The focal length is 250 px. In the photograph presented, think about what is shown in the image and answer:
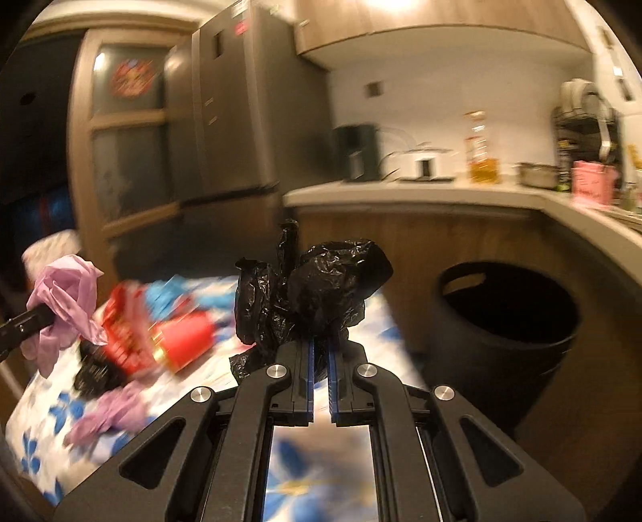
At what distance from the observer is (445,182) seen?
2.923ft

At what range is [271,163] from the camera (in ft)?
3.027

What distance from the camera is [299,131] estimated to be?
1053mm

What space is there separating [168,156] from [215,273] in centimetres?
80.7

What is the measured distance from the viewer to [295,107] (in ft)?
3.273

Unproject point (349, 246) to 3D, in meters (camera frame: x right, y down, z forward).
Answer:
(0.012, -0.006, 0.096)

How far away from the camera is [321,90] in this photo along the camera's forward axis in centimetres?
117.2

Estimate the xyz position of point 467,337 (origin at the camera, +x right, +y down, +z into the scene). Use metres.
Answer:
(0.146, 0.074, 0.206)

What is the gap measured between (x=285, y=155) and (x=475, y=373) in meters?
1.020

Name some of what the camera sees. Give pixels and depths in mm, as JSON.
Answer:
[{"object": "dark round bin", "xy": [510, 321], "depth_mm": 332}, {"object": "kitchen counter", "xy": [421, 196], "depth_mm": 755}, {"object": "red cup", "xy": [185, 341], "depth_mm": 281}, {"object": "red printed wrapper", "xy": [123, 321], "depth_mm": 285}]

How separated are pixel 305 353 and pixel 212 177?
44.96 inches

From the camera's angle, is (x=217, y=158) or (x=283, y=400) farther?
(x=217, y=158)

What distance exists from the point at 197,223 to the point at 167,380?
3.648 ft

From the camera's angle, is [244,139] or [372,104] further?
[372,104]

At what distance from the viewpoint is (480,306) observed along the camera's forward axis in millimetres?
362

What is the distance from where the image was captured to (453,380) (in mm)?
234

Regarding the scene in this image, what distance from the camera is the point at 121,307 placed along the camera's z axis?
286 mm

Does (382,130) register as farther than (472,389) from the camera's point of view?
Yes
